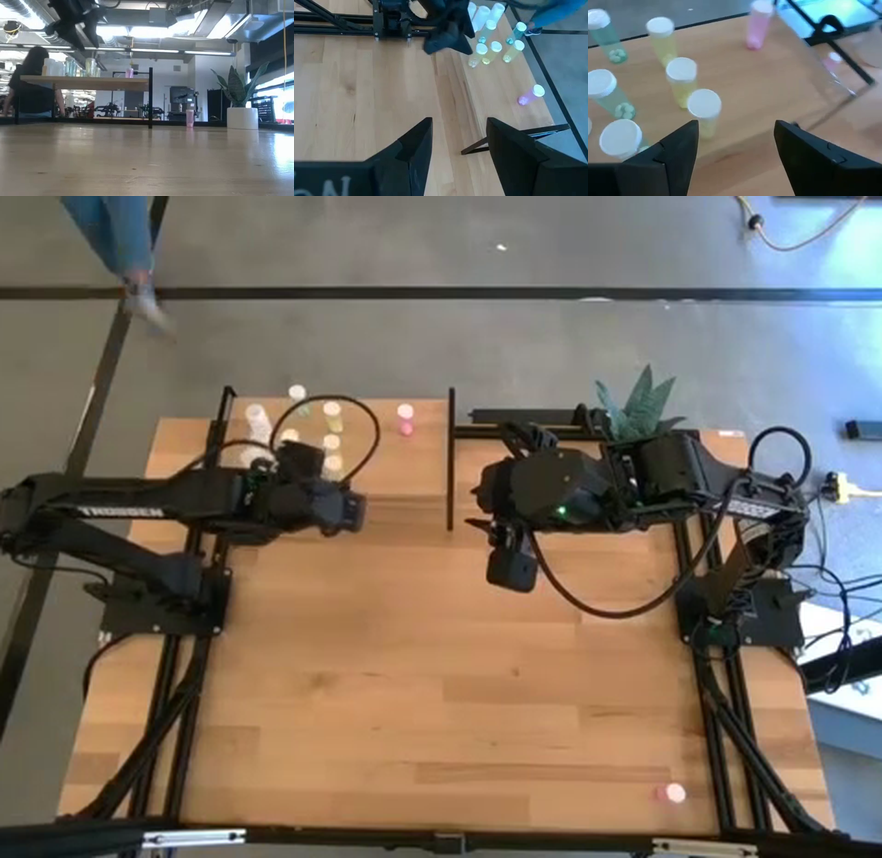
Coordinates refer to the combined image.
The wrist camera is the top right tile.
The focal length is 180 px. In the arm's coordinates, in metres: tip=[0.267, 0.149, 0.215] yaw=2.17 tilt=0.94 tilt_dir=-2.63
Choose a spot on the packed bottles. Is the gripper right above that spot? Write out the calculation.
Packed bottles: at (681, 73)
Where the gripper would land: (711, 183)
Gap right in the picture ≈ -0.041 m
Gap up in the picture ≈ 0.060 m
Picture right, in the arm's axes = (cos(yaw), sin(yaw)) = (cos(2.17), sin(2.17)) = (-0.564, 0.826)
Picture up, in the arm's axes = (-sin(yaw), cos(yaw)) = (-0.826, -0.564)
Move = gap right × picture right + gap up × picture up = -0.041 × (-0.564, 0.826) + 0.060 × (-0.826, -0.564) = (-0.026, -0.068) m
Target = tip + move = (0.267, 0.149) + (-0.026, -0.068) = (0.241, 0.081) m
Length of the move = √((-0.026)² + (-0.068)²) = 0.073 m
Lined up (within 0.02 m)? 0.073 ≥ 0.02, so no
